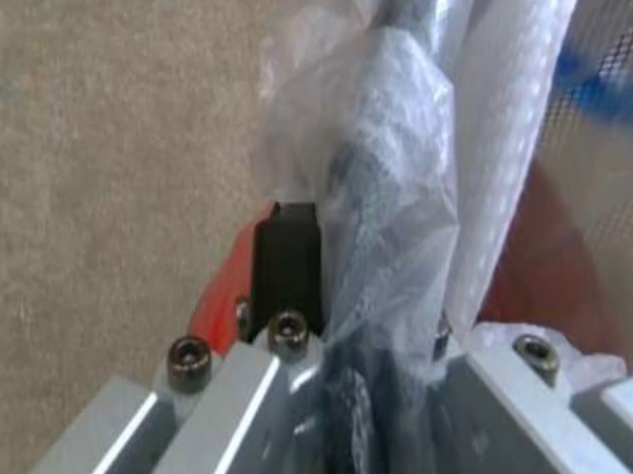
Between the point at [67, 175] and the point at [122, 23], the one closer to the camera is the point at [67, 175].
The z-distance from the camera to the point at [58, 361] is 16.1 inches.
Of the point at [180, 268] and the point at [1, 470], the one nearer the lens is the point at [1, 470].
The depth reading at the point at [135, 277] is 18.1 inches.
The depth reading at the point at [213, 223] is 20.1 inches.
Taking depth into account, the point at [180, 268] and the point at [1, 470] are 7.5 inches apart.
